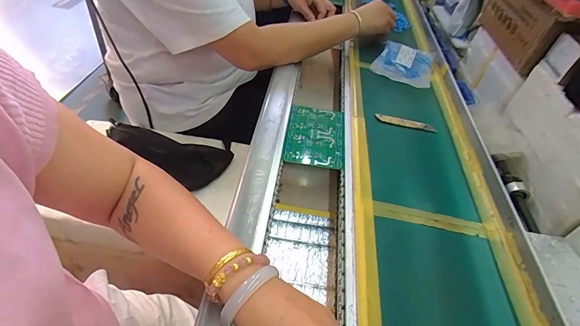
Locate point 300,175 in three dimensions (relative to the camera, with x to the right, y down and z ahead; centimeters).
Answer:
(2.0, 2.3, 62.0)

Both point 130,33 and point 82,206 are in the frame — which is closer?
point 82,206

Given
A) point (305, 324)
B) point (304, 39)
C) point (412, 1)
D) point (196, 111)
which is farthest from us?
point (412, 1)

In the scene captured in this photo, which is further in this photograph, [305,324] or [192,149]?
[192,149]

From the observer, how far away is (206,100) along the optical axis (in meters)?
0.796

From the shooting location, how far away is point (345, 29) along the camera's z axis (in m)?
0.726

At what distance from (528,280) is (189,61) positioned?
0.738 m

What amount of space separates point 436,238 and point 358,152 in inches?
6.38

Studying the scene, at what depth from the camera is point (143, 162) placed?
1.254ft

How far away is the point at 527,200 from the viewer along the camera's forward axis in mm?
584

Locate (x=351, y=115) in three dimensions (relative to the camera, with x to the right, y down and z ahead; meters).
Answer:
(0.105, -0.082, 0.571)

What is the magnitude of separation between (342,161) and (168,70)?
0.486 meters

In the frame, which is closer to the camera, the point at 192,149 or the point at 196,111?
the point at 192,149

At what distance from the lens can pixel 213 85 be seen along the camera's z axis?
2.622 ft

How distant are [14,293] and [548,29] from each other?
78.3 cm

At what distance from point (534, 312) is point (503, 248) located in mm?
76

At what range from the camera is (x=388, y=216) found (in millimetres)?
427

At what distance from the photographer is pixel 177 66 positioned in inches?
30.03

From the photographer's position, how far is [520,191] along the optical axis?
1.875ft

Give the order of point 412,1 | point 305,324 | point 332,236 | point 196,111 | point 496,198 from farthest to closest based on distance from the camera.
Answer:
point 412,1 → point 196,111 → point 332,236 → point 496,198 → point 305,324

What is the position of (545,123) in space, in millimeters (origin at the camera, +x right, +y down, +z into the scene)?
(451, -70, 588)

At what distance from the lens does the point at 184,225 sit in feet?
1.053

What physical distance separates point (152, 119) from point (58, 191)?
20.18 inches
